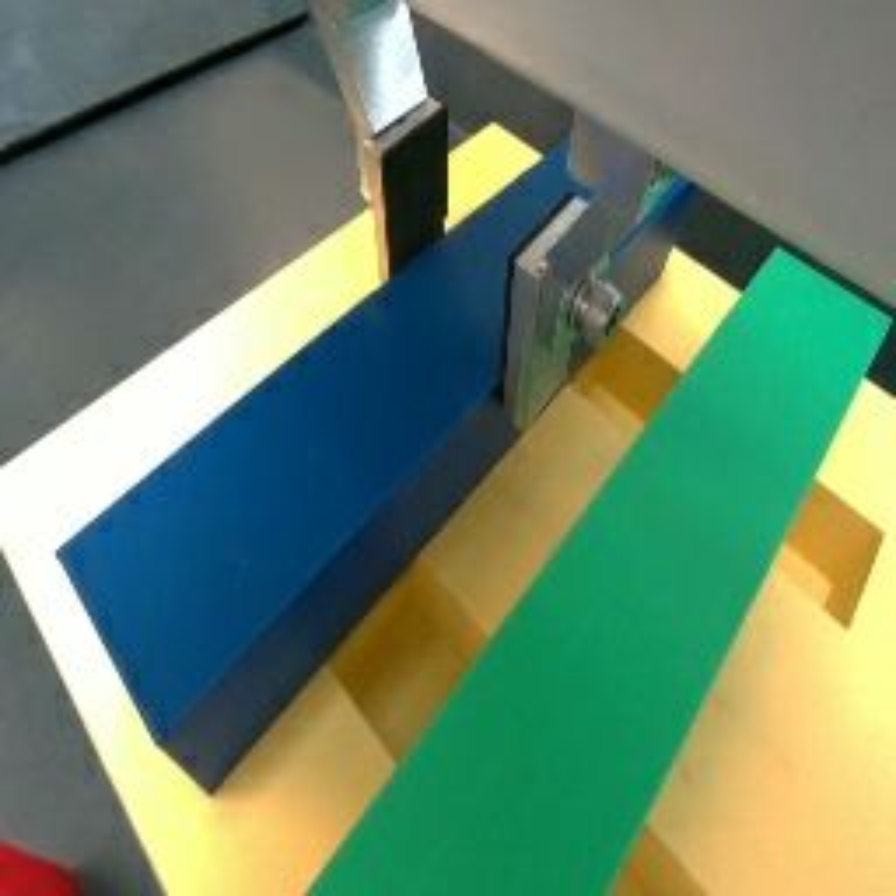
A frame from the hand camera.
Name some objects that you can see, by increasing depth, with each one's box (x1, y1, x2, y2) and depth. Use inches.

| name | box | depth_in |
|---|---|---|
| green rectangular block | [312, 252, 886, 896] | 4.0 |
| yellow board with slots | [0, 130, 896, 896] | 5.0 |

